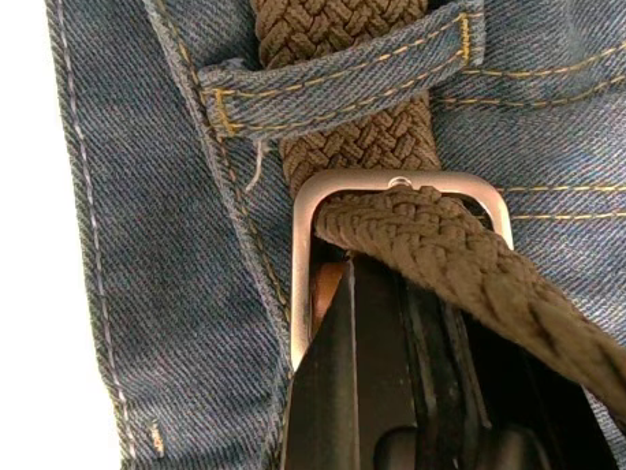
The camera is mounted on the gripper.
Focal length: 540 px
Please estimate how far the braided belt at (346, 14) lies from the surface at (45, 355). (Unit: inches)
In the real scene, the braided belt at (346, 14) and the surface at (45, 355) are separated by 3.7 inches, point to point.
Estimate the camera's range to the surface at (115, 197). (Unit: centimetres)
The surface at (115, 197) appears at a camera distance of 10.9 centimetres.
